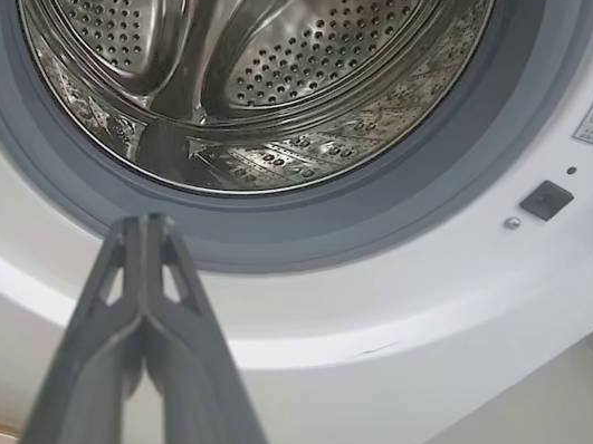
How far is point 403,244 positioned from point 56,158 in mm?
241

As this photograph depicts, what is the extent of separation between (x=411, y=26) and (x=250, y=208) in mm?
395

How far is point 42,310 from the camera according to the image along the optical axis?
0.388m

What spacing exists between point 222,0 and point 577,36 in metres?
0.436

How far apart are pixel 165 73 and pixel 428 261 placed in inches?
17.38

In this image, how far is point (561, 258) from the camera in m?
0.400

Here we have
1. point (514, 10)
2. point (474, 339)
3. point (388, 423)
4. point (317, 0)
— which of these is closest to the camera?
point (514, 10)

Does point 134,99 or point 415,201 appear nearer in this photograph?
point 415,201

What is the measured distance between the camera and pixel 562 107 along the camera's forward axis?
349 mm

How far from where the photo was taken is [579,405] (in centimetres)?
133.5

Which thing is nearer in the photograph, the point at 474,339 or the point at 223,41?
the point at 474,339

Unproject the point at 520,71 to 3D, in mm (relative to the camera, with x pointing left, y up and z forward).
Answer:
(-118, 82, 332)

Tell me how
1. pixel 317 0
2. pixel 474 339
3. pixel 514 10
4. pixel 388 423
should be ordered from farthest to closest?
1. pixel 317 0
2. pixel 388 423
3. pixel 474 339
4. pixel 514 10

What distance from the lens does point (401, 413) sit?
0.483 metres

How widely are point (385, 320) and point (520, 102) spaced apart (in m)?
0.180

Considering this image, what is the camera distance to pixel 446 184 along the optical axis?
1.218 ft

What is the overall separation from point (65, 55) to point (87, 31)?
4.2 centimetres

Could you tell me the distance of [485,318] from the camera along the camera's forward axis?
419 millimetres

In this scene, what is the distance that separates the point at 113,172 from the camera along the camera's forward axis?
0.405 metres

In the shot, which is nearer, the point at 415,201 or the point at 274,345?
the point at 415,201

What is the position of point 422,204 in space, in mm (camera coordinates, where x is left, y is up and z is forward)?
(-77, 11, 379)

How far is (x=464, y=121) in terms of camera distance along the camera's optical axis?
0.374 meters

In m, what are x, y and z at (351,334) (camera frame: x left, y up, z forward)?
(-0.038, -0.084, 0.441)
